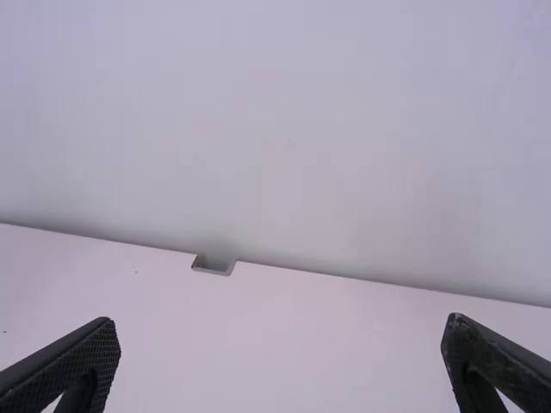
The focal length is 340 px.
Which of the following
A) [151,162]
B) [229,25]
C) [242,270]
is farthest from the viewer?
[242,270]

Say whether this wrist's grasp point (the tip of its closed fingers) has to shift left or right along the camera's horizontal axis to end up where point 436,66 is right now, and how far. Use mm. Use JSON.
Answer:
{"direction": "right", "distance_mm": 147}

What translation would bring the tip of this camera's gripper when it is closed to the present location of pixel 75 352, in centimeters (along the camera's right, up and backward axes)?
(-4.7, 0.2, 1.9)

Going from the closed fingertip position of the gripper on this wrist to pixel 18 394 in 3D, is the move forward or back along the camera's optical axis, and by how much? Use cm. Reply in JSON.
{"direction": "back", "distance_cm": 3.4}

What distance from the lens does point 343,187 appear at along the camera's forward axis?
0.416 metres

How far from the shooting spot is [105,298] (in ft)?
1.566

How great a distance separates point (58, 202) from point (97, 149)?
0.174 metres

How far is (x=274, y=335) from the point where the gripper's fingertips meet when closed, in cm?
35.0

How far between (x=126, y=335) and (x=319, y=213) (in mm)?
296

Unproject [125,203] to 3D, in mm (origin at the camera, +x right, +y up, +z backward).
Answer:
(-241, 11, -537)

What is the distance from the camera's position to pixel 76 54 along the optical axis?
39.7 centimetres

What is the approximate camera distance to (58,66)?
0.413m

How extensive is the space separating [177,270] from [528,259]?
0.472 m

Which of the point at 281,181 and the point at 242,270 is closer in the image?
the point at 281,181

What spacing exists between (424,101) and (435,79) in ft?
0.073

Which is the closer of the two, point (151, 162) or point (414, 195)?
point (414, 195)

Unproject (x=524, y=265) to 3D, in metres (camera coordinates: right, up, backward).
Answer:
(0.311, -0.069, -0.419)

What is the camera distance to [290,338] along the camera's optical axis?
0.419 meters

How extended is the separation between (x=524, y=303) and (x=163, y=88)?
1.798ft

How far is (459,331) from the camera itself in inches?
3.38

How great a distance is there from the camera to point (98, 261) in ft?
1.749

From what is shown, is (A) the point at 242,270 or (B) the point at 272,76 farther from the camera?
(A) the point at 242,270

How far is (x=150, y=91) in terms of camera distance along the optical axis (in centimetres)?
40.2

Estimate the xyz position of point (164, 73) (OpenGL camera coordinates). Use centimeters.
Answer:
(-12.7, 15.6, -38.3)

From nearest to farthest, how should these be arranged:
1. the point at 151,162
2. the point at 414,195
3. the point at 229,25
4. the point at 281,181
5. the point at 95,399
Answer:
the point at 95,399, the point at 229,25, the point at 414,195, the point at 281,181, the point at 151,162

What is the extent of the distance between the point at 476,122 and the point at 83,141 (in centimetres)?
49.5

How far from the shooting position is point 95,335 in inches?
3.32
